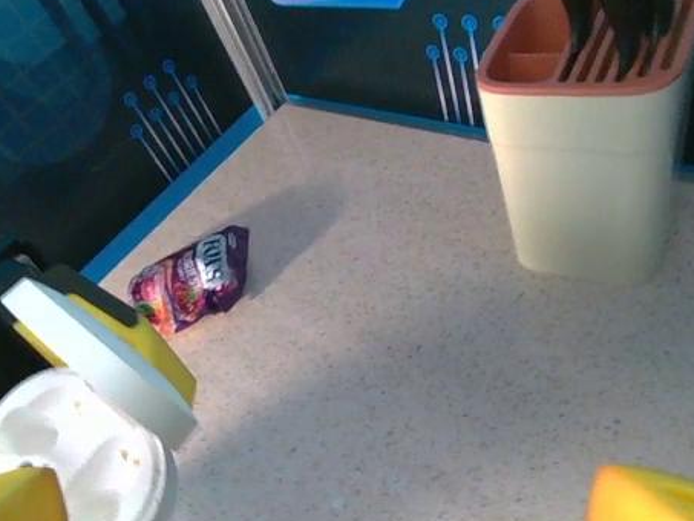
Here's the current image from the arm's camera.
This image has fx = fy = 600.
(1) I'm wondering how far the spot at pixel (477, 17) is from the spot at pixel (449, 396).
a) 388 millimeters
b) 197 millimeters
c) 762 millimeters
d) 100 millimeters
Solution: a
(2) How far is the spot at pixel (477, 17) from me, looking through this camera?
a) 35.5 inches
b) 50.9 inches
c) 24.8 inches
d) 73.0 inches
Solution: c
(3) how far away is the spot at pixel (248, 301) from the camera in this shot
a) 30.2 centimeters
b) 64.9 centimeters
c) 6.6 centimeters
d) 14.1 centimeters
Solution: b
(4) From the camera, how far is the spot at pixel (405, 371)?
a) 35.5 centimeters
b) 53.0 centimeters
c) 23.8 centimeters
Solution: b
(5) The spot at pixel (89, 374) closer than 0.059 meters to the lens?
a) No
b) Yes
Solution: a
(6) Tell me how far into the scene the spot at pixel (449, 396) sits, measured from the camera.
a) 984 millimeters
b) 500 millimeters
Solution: b
